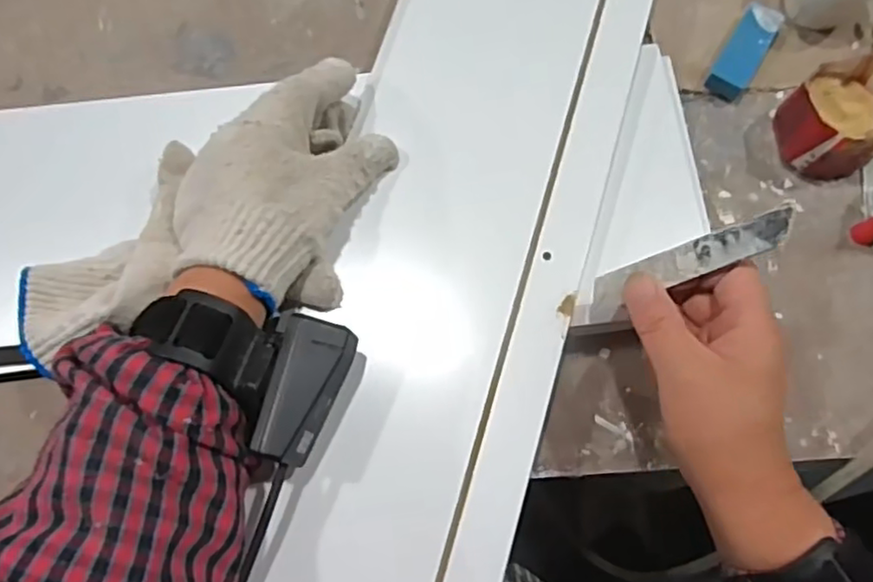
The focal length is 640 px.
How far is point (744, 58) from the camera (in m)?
0.43
